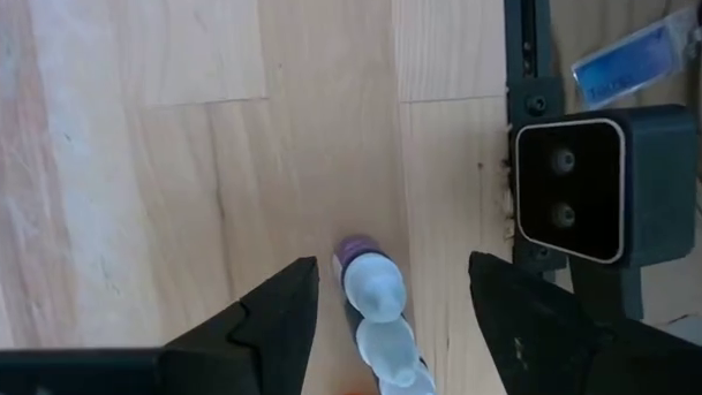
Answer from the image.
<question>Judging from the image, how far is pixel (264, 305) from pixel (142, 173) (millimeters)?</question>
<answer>81 millimeters.</answer>
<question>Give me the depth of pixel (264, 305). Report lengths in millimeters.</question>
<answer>73 millimeters.</answer>
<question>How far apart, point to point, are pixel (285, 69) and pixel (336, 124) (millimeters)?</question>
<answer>26 millimeters.</answer>
